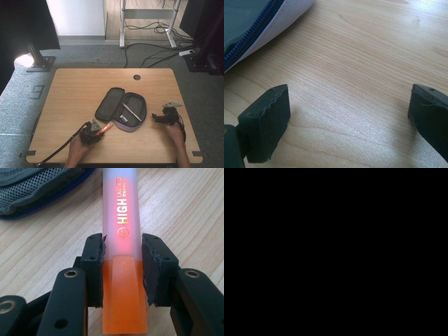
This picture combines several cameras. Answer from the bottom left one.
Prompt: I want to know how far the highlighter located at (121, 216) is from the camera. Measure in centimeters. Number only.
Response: 9.8

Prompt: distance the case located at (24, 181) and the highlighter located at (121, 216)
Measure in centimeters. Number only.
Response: 7.5

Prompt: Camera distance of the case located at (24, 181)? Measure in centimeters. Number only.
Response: 11.7

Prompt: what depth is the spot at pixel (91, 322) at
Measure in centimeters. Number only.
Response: 10.2

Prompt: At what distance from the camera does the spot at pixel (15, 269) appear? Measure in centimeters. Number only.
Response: 11.5

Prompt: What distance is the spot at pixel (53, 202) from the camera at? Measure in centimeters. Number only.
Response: 13.1

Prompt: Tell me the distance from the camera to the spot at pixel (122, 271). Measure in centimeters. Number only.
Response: 8.8

